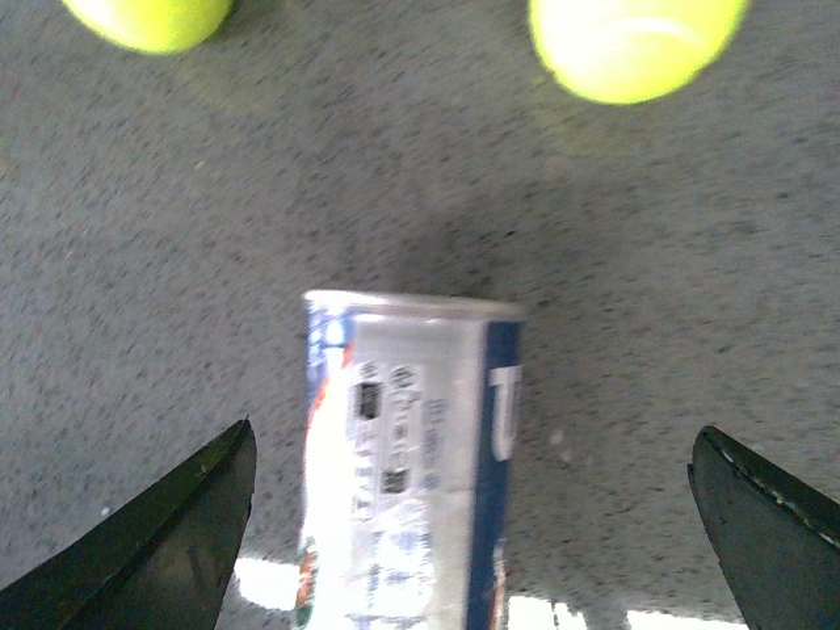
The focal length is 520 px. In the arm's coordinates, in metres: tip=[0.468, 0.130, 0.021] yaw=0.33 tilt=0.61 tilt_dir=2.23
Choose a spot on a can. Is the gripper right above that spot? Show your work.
Can: pixel (415, 374)
Where the gripper would land: (490, 405)
Gap right in the picture ≈ -0.022 m
Gap up in the picture ≈ 0.010 m
Picture right, in the arm's axes = (cos(yaw), sin(yaw)) = (cos(0.33), sin(0.33)) = (0.946, 0.324)
Picture up, in the arm's axes = (-sin(yaw), cos(yaw)) = (-0.324, 0.946)
Move = gap right × picture right + gap up × picture up = -0.022 × (0.946, 0.324) + 0.010 × (-0.324, 0.946) = (-0.024, 0.002) m
New position = tip + move = (0.468, 0.130) + (-0.024, 0.002) = (0.444, 0.132) m
Length of the move = √((-0.024)² + 0.002²) = 0.024 m
Lined up (within 0.02 m)? 0.024 ≥ 0.02, so no
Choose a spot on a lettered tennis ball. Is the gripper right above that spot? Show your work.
Lettered tennis ball: pixel (617, 51)
Where the gripper would land: (490, 405)
Gap right in the picture ≈ 0.038 m
Gap up in the picture ≈ 0.110 m
Picture right, in the arm's axes = (cos(yaw), sin(yaw)) = (cos(0.33), sin(0.33)) = (0.946, 0.324)
Picture up, in the arm's axes = (-sin(yaw), cos(yaw)) = (-0.324, 0.946)
Move = gap right × picture right + gap up × picture up = 0.038 × (0.946, 0.324) + 0.110 × (-0.324, 0.946) = (0.000, 0.116) m
New position = tip + move = (0.468, 0.130) + (0.000, 0.116) = (0.468, 0.246) m
Length of the move = √(0.000² + 0.116²) = 0.116 m
Lined up (within 0.02 m)? 0.116 ≥ 0.02, so no
